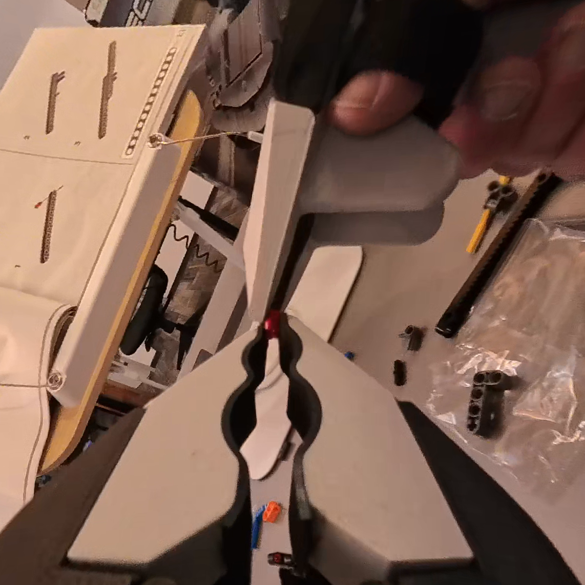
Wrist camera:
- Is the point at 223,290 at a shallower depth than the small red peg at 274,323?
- no
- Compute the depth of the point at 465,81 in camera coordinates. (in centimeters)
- Looks like 14.9 cm.
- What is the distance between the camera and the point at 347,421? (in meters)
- Looks like 0.087 m.
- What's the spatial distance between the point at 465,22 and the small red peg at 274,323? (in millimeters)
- It's about 95 mm.
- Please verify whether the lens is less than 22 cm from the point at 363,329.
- no
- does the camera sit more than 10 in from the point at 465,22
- no
